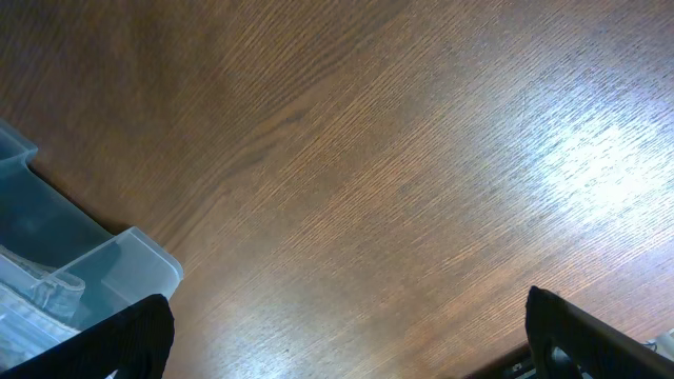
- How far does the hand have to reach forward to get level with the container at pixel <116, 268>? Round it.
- Around 18 centimetres.
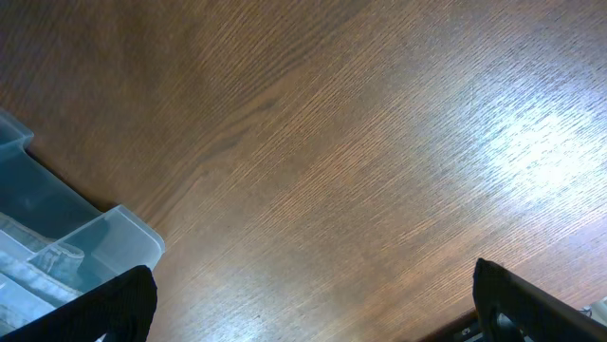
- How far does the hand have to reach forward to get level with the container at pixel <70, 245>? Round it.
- Around 15 centimetres.
